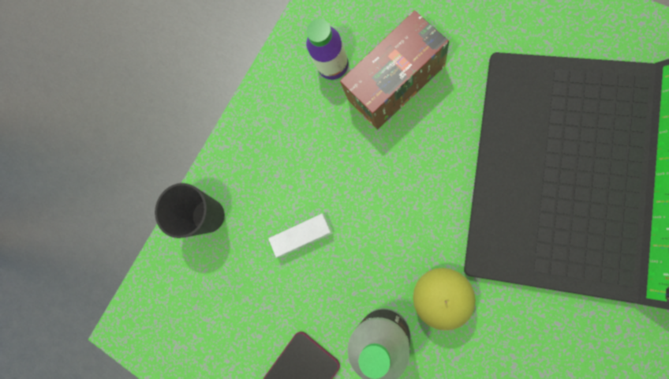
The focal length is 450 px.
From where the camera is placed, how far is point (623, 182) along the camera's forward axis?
0.548 m

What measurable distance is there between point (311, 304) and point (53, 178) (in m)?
1.196

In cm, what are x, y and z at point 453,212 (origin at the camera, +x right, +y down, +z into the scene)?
(15.7, 3.1, 59.0)

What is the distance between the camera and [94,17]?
4.843 ft

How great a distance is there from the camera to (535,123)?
1.893 ft

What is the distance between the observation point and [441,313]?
20.15 inches

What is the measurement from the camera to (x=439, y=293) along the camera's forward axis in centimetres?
51.5

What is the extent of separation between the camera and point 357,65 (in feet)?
1.847

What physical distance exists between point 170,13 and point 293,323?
1.202m

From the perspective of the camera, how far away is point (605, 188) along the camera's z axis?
1.805 feet

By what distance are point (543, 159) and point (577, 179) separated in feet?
0.155

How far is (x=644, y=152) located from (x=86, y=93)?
1.502 meters

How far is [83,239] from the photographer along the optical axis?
1.364 metres

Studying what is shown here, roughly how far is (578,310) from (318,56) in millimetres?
454

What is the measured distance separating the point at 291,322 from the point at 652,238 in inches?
17.99

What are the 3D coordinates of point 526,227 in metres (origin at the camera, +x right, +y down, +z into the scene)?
(0.241, 0.048, 0.560)

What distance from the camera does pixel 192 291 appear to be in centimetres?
63.7

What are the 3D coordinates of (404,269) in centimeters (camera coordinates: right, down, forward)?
(9.2, 10.6, 59.1)
